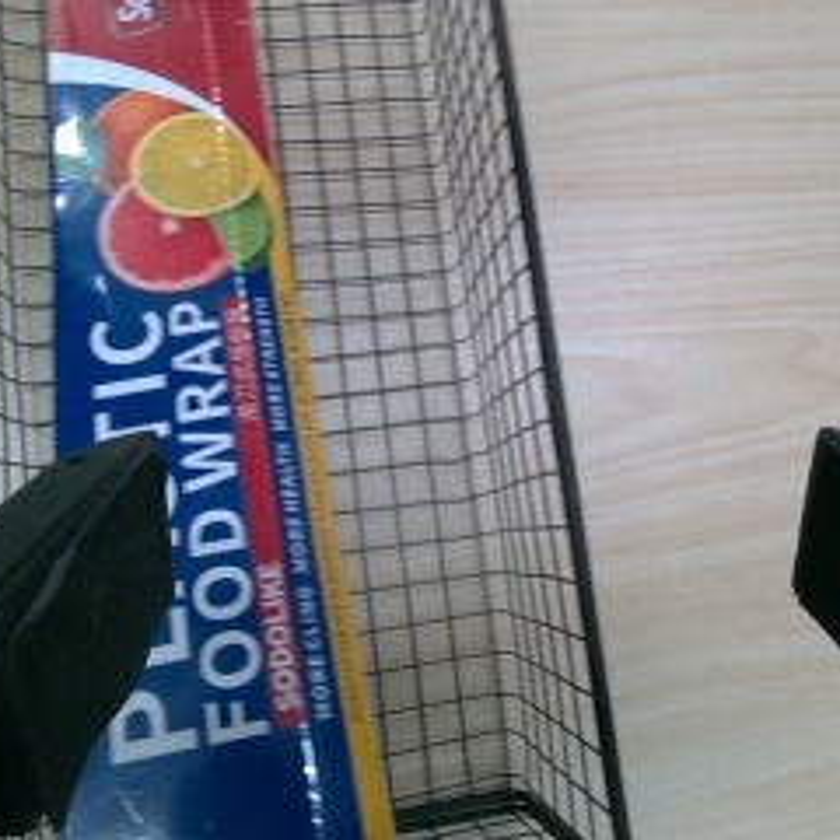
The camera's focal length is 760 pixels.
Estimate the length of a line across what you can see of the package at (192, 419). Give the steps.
Physical span ≈ 4.7 cm
Edges: (56, 424), (311, 416)
Span in the image = √((311 - 56)² + (424 - 416)²) = 255 px
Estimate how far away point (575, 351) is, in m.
0.27
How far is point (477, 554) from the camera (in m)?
0.25
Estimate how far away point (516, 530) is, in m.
0.25
